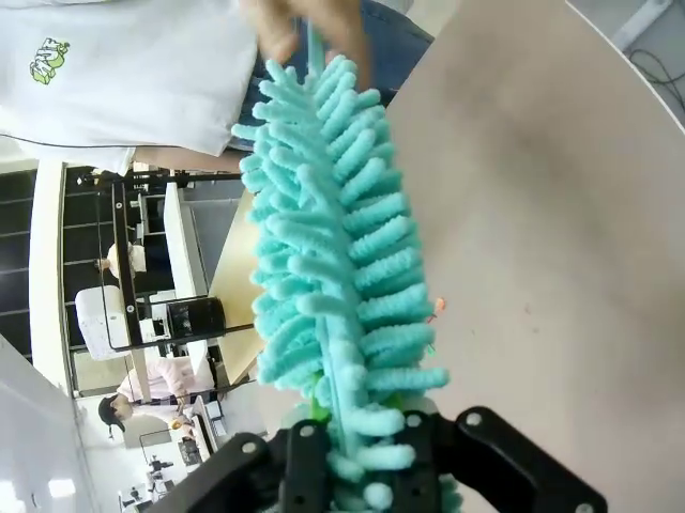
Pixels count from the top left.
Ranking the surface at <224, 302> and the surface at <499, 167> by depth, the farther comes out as the surface at <224, 302>.
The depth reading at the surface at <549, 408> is 13.0 inches.
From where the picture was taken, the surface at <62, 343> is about 181.8 inches away.
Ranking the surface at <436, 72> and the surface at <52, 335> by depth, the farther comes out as the surface at <52, 335>.
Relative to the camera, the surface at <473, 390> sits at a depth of 16.4 inches.
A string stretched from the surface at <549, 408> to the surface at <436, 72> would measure 15.4 inches.
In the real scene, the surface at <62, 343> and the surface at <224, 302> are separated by 225.8 inches, point to point.
